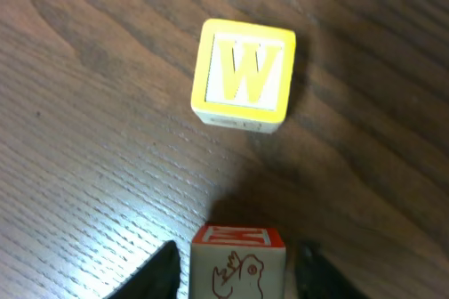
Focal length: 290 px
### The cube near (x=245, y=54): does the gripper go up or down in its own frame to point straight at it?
up

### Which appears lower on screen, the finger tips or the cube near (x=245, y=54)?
the finger tips

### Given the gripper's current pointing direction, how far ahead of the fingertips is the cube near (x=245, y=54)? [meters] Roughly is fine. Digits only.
0.02

